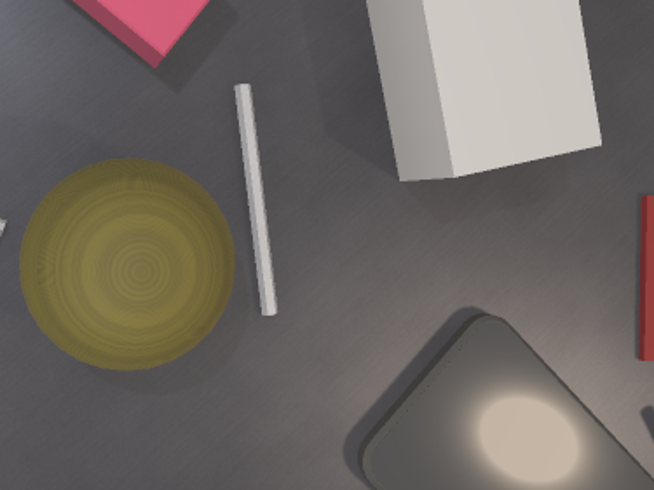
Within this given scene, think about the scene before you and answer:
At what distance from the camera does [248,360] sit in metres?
0.259

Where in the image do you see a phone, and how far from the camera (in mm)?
[513, 457], 282 mm

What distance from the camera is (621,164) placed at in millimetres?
301

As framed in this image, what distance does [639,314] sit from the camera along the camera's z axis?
306 millimetres

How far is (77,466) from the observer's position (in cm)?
24.3

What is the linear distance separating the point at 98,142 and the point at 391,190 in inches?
3.76

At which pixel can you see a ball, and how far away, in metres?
[128,264], 0.190 metres

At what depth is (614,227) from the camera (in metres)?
0.301

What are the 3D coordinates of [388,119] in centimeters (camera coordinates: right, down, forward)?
(2.0, -4.1, 27.1)

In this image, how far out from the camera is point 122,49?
9.53 inches

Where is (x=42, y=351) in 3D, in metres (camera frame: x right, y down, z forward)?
(-0.084, 0.031, 0.238)

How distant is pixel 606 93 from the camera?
0.297m

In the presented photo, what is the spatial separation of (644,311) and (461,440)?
0.086 meters

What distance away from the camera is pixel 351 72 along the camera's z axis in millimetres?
266
